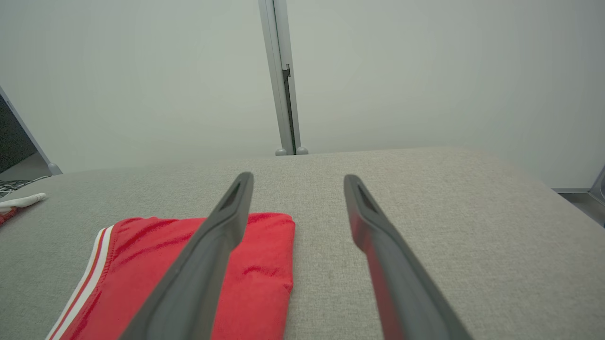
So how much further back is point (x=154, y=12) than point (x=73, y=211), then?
22.3 cm
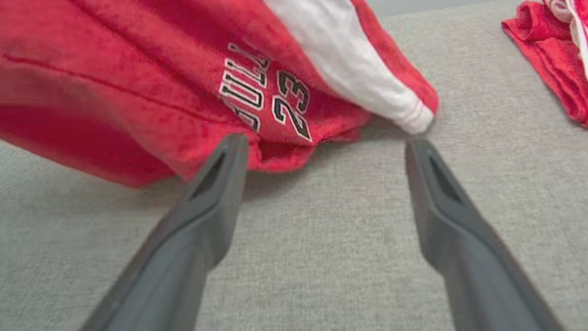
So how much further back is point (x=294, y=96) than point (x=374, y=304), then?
3.6 cm
